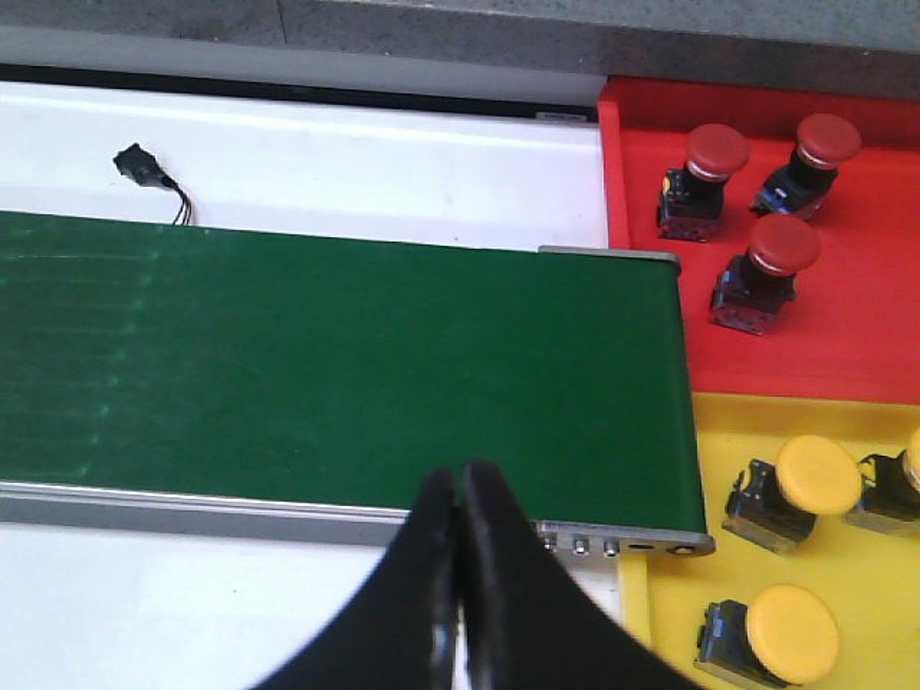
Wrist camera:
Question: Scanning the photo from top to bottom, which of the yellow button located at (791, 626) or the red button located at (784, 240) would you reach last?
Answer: the yellow button

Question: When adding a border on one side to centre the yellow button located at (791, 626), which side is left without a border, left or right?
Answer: left

